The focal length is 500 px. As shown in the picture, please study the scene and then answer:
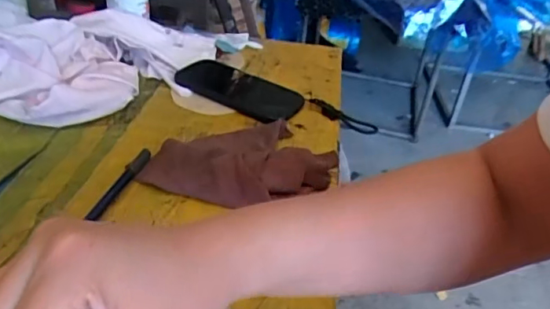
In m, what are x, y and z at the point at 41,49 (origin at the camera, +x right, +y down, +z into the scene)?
(-0.286, -0.129, 0.609)

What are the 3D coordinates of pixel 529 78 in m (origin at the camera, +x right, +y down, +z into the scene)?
(1.149, -0.344, 2.311)

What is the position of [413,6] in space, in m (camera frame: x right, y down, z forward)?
(0.379, -0.404, 1.394)

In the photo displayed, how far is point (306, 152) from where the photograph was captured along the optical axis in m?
0.52

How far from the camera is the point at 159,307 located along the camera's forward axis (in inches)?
7.81

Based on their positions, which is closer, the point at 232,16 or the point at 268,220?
the point at 268,220

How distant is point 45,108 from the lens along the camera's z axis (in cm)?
53.6

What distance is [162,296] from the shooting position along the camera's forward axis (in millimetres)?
200

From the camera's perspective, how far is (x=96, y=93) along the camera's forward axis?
0.57 m

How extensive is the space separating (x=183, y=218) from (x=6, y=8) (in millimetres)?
389

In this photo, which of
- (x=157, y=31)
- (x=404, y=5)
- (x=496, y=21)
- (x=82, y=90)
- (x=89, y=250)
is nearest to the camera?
(x=89, y=250)

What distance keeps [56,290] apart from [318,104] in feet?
1.64

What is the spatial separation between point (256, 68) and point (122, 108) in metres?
0.21

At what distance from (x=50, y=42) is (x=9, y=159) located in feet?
0.61

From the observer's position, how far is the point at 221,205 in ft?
1.56

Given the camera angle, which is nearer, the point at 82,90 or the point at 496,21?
the point at 82,90

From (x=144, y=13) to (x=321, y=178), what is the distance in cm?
39.9

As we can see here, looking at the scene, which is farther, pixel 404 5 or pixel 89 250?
pixel 404 5

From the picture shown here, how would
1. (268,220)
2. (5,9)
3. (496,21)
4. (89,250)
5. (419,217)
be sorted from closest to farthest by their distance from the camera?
1. (89,250)
2. (268,220)
3. (419,217)
4. (5,9)
5. (496,21)

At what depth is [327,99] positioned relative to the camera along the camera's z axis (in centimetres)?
66.8

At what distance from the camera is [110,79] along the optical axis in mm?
602

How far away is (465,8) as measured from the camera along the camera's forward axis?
1414 mm

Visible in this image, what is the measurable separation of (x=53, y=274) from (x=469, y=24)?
1465mm
